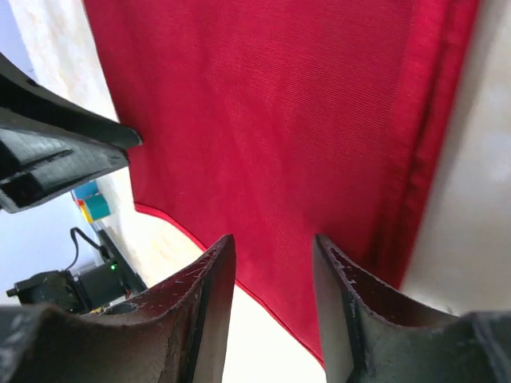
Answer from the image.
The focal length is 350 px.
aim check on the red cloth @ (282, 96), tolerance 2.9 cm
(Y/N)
N
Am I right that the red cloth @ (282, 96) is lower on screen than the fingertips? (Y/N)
N
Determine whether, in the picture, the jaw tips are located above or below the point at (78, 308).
above
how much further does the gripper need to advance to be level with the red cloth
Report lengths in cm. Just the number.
3.3
